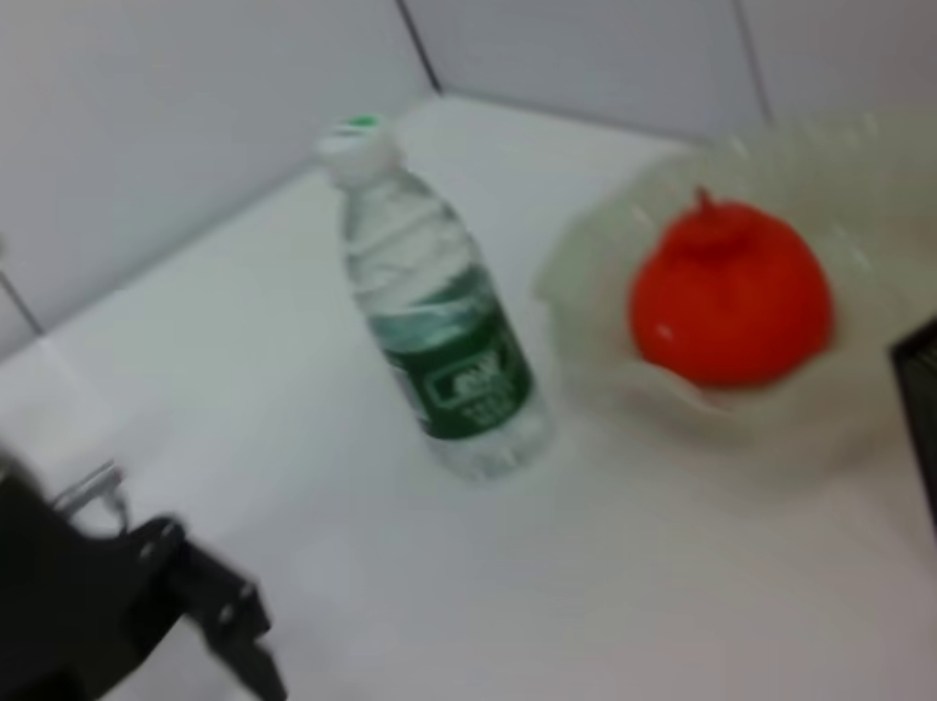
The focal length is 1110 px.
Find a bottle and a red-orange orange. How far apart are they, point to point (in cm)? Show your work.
Bottle: at (436, 318), depth ≈ 48.2 cm
Red-orange orange: at (730, 298), depth ≈ 48.3 cm
Difference across the image ≈ 12.7 cm
Depth difference = 48.3 − 48.2 = 0.1 cm
Straight-line distance = √(difference across the image² + depth difference²) = √(12.7² + 0.1²) = 12.7 cm
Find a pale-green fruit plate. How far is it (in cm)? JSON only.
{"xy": [579, 281], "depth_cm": 54.8}
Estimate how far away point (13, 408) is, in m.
0.826
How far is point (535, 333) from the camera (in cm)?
62.1
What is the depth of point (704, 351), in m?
0.485
